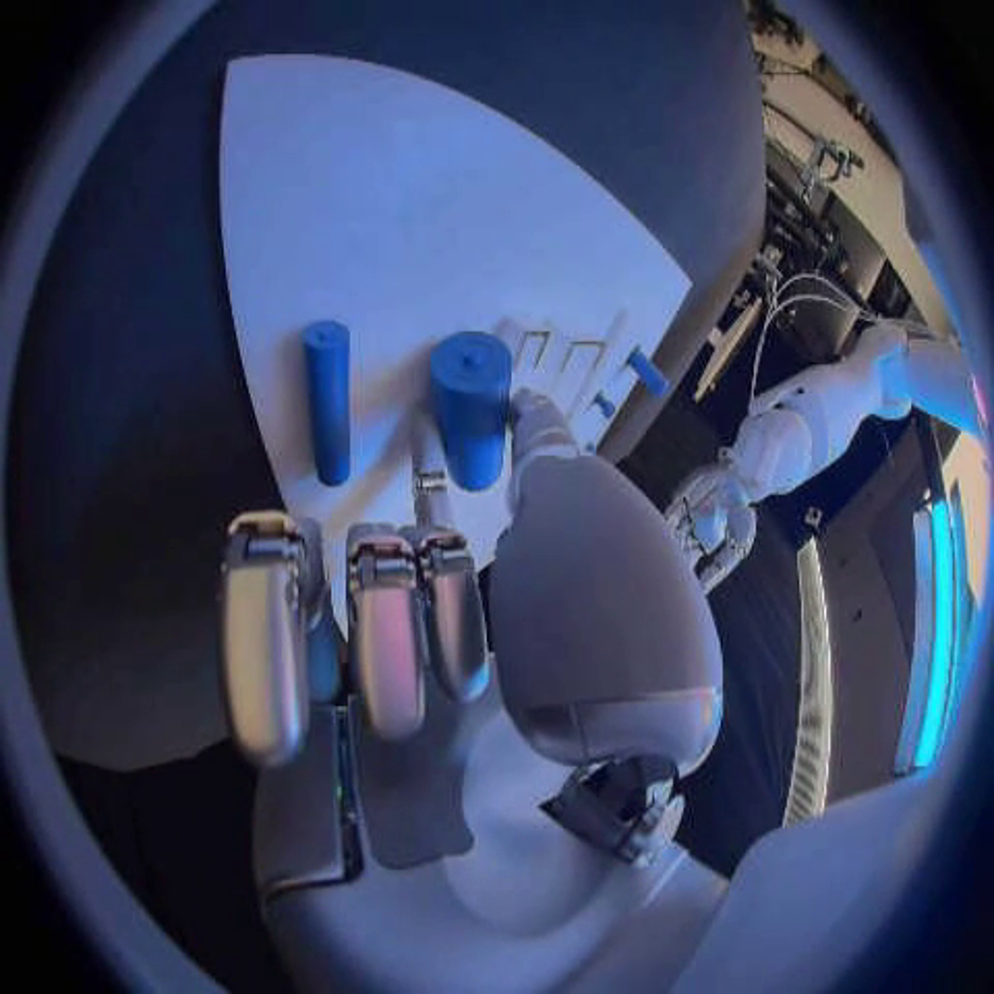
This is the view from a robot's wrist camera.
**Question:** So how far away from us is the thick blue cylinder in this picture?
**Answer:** 10.3 centimetres.

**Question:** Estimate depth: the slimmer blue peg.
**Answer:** 7.5 centimetres.

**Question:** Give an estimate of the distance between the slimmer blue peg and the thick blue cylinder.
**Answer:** 5.0 centimetres.

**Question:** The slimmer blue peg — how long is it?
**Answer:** 4.8 centimetres.

